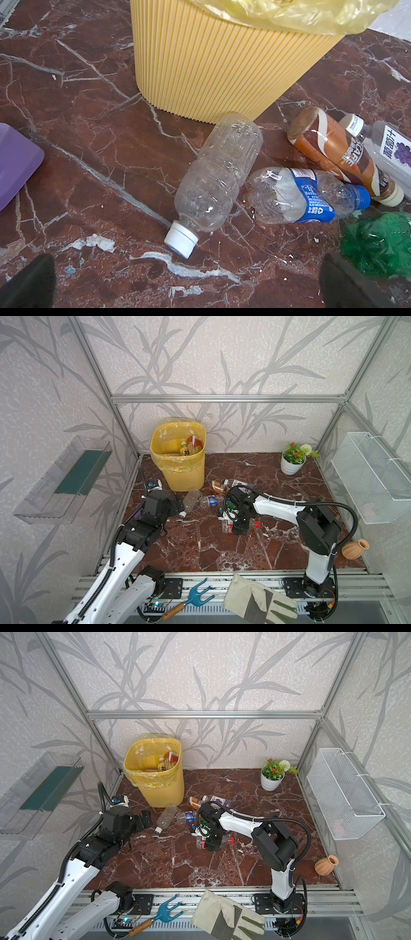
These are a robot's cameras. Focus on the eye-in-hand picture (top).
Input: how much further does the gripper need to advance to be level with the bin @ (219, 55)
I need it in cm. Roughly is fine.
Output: 18
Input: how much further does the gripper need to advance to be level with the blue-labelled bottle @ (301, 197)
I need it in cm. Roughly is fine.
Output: 17
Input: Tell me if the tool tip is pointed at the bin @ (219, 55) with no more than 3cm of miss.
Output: no
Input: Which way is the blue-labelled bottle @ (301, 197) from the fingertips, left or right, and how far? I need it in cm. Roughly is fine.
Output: 13 right
